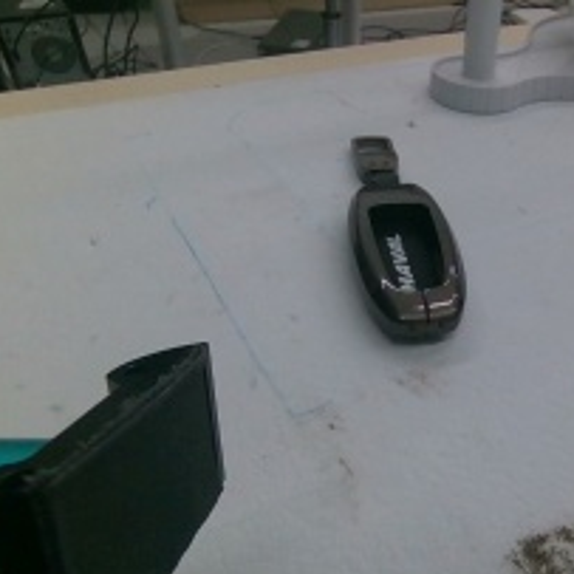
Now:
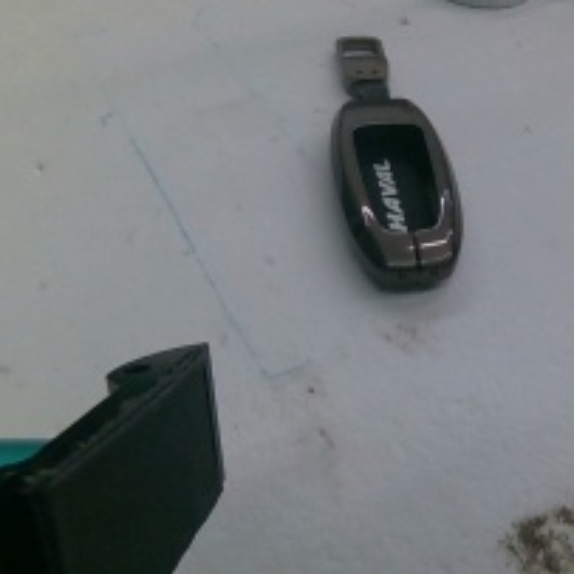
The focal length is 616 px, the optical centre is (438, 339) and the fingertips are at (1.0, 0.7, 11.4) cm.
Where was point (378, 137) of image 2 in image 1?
[390, 215]
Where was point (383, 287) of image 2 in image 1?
[395, 339]
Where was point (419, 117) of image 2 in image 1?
[425, 197]
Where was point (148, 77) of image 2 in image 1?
[187, 170]
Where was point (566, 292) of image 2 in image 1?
[561, 344]
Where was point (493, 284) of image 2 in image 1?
[494, 337]
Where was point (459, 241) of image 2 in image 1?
[463, 300]
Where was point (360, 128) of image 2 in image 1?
[374, 207]
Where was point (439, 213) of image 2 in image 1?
[446, 277]
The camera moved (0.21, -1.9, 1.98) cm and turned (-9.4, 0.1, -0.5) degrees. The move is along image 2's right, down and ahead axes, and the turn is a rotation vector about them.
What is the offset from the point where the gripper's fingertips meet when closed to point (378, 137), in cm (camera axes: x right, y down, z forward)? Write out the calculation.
Same point in image 1: (390, 215)
Lens distortion: small
Corrected for the turn = (390, 215) rotated by (9.4, -0.1, 0.5) degrees = (388, 105)
Disparity in y = 105 − 137 = -32 px
Pixels from centre = 105 − 339 = -234 px
Depth = (focal length × move down − pixels from centre × move ahead) ÷ disparity = (616 × (-1.9) − (-234) × 1.98) ÷ (-32) = (-1170.4 − (-463.32)) ÷ (-32) = -707.08 ÷ (-32) = 22.1 cm
Right of the camera = (x − centre x) × depth ÷ focal length = (378 − 438) × 22.1 ÷ 616 = -2.2 cm
Down from the camera = (y − centre y) × depth ÷ focal length = (137 − 339) × 22.1 ÷ 616 = -7.2 cm
From the fingertips = (right, down, depth) − fingertips = (-2.2, -7.2, 22.1) − (1.0, 0.7, 11.4) = (-3.2, -7.9, 10.7) cm
If I closed now, would that point be between the fingertips? no
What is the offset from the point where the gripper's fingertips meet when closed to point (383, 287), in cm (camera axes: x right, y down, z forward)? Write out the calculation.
Same point in image 1: (395, 339)
Lens distortion: small
Corrected for the turn = (395, 339) rotated by (9.4, -0.1, 0.5) degrees = (394, 237)
Disparity in y = 237 − 287 = -50 px
Pixels from centre = 237 − 339 = -102 px
Depth = (focal length × move down − pixels from centre × move ahead) ÷ disparity = (616 × (-1.9) − (-102) × 1.98) ÷ (-50) = (-1170.4 − (-201.96)) ÷ (-50) = -968.44 ÷ (-50) = 19.4 cm
Right of the camera = (x − centre x) × depth ÷ focal length = (383 − 438) × 19.4 ÷ 616 = -1.7 cm
Down from the camera = (y − centre y) × depth ÷ focal length = (287 − 339) × 19.4 ÷ 616 = -1.6 cm
From the fingertips = (right, down, depth) − fingertips = (-1.7, -1.6, 19.4) − (1.0, 0.7, 11.4) = (-2.7, -2.3, 8.0) cm
If I closed now, would that point be between the fingertips? no
